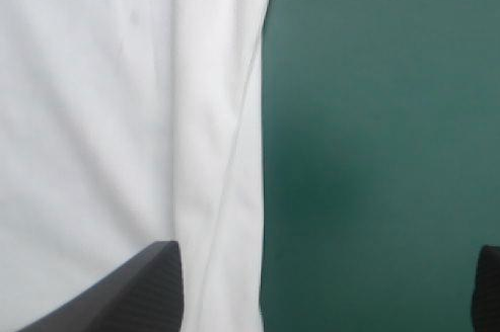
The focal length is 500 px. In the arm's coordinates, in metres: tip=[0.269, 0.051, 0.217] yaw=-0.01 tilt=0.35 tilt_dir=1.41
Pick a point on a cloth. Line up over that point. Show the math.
Cloth: at (132, 24)
Where the gripper would land: (310, 203)
Error right in the image ~ -0.089 m
Error up in the image ~ 0.087 m
Image right, in the arm's axes = (cos(yaw), sin(yaw)) = (cos(-0.01), sin(-0.01)) = (1.000, -0.010)
Image up, in the arm's axes = (-sin(yaw), cos(yaw)) = (0.010, 1.000)
Move = error right * image right + error up * image up = -0.089 * (1.000, -0.010) + 0.087 * (0.010, 1.000) = (-0.088, 0.088) m
Target = tip + move = (0.269, 0.051) + (-0.088, 0.088) = (0.181, 0.139) m
Length of the move = sqrt((-0.088)**2 + 0.088**2) = 0.124 m
Lined up before the move (within 0.02 m)? 0.124 >= 0.02, so no
